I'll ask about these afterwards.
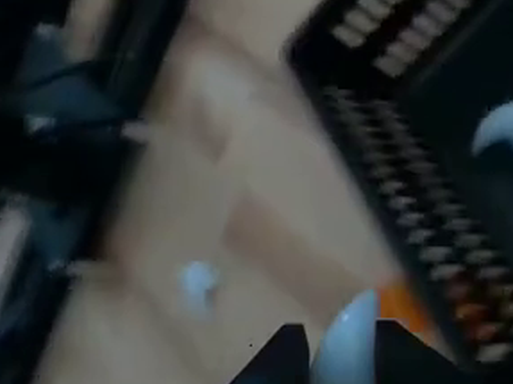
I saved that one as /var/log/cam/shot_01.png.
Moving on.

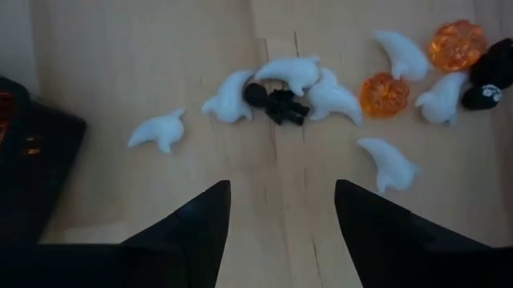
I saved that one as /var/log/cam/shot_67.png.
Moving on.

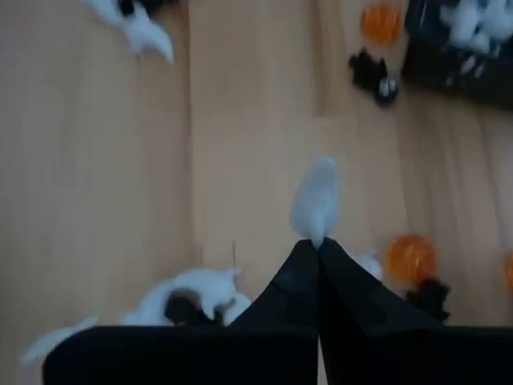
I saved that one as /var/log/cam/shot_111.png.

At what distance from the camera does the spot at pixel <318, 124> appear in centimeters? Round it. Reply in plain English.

20 cm, roughly.

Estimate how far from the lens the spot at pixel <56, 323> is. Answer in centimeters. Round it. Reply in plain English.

About 18 cm from the camera.

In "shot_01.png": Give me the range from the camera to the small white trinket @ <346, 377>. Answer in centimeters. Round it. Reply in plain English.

I'd say 10 cm.

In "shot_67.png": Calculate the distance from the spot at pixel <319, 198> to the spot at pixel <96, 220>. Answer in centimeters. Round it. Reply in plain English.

13 cm

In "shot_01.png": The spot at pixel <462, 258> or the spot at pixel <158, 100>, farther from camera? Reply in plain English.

The spot at pixel <158, 100> is farther.

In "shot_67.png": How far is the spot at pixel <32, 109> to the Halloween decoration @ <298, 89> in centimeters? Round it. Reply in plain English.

~12 cm

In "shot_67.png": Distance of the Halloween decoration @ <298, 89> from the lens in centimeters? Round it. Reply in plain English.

The depth is 13 cm.

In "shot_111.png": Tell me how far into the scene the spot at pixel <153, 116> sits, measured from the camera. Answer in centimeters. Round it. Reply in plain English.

20 cm from the camera.

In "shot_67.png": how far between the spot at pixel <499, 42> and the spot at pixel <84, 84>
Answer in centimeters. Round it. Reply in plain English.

My estimate is 22 cm.

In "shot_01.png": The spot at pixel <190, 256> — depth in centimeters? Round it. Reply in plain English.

Somewhere near 34 cm.

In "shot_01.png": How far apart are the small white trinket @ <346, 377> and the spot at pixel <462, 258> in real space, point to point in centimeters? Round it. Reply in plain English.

Looks like 10 cm.

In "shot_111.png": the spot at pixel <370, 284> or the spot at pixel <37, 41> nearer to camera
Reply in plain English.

The spot at pixel <370, 284> is nearer.

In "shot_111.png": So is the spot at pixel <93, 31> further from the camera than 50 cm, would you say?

no

